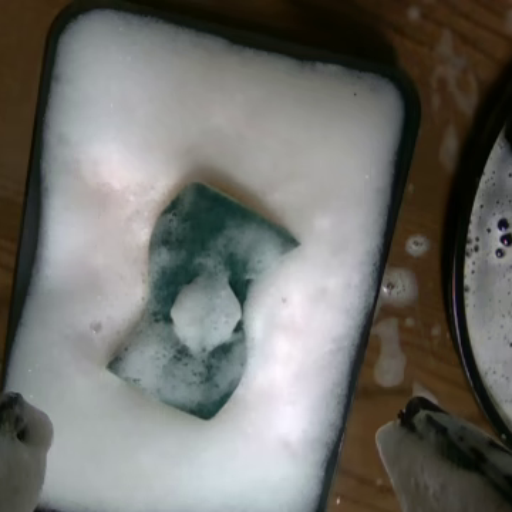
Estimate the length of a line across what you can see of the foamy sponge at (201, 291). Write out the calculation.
Actual span ≈ 11.2 cm
Edge pixels: (157, 397), (238, 205)
Apparent span = √((238 − 157)² + (397 − 205)²) = 208 px
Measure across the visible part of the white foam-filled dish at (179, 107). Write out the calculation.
Actual span ≈ 18.0 cm
Edge pixels: (36, 244), (368, 321)
Apparent span = √((368 − 36)² + (321 − 244)²) = 341 px
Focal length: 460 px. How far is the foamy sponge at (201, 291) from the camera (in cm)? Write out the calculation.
Distance from the camera = focal length × actual span / apparent span = 460 × 11.2 / 208 = 24.8 cm
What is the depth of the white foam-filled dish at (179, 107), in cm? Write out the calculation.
Distance from the camera = focal length × actual span / apparent span = 460 × 18.0 / 341 = 24.3 cm
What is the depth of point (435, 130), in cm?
27.5
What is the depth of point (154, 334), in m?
0.24
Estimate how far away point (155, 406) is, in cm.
25.3
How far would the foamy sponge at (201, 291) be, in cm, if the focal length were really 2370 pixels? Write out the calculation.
Distance from the camera = focal length × actual span / apparent span = 2370 × 11.2 / 208 = 127.6 cm
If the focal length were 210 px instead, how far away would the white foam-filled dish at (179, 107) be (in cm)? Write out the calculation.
Distance from the camera = focal length × actual span / apparent span = 210 × 18.0 / 341 = 11.1 cm
